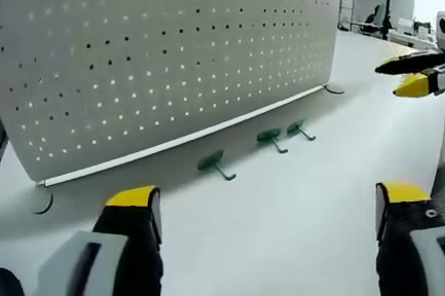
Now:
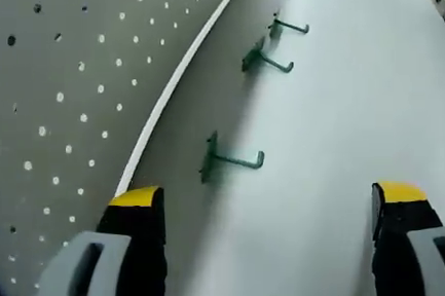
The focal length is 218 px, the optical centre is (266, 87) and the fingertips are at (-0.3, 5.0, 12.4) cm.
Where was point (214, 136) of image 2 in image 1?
[220, 153]
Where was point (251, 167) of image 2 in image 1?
[224, 177]
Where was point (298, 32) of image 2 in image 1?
[306, 138]
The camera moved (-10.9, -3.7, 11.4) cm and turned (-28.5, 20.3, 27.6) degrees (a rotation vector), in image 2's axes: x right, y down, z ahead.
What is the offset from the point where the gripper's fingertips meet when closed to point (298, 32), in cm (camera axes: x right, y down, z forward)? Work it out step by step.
Same point in image 1: (306, 138)
Lens distortion: small
Without the rotation = (306, 138) rotated by (28.5, -20.3, -27.6) degrees = (222, 25)
Disparity in x = 222 − 298 = -76 px
Pixels from centre = 222 − 266 = -44 px
Depth = (focal length × move right − pixels from centre × move ahead) ÷ disparity = (218 × (-10.9) − (-44) × 11.4) ÷ (-76) = (-2376.2 − (-501.6)) ÷ (-76) = -1874.6 ÷ (-76) = 24.7 cm
Right of the camera ≈ 3.7 cm
Down from the camera ≈ -6.4 cm
Offset = (right, down, depth) − fingertips = (3.7, -6.4, 24.7) − (-0.3, 5.0, 12.4) = (4.0, -11.4, 12.3) cm
If I closed now, would that point be between the fingertips? no
